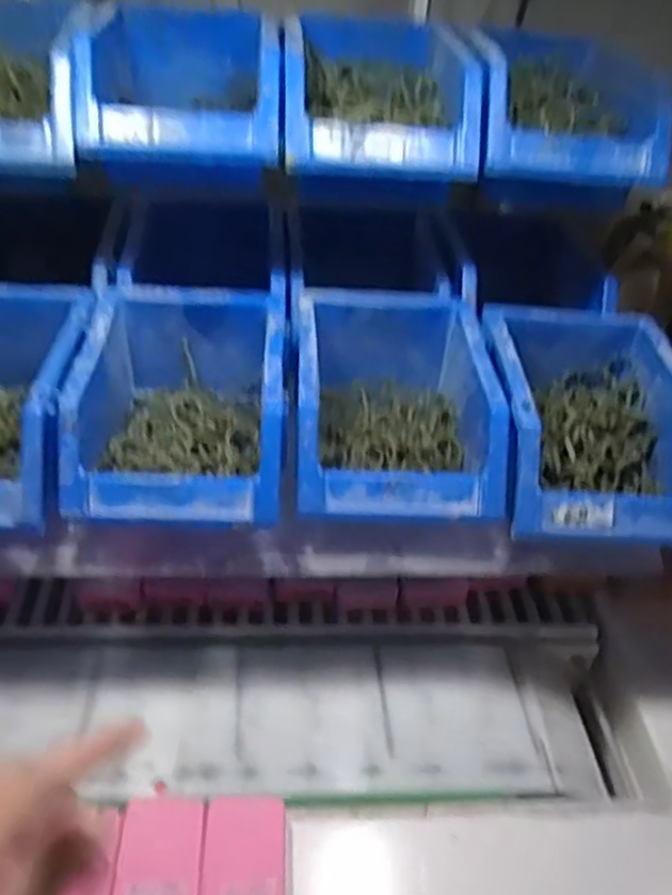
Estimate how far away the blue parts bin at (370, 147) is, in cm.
50.4
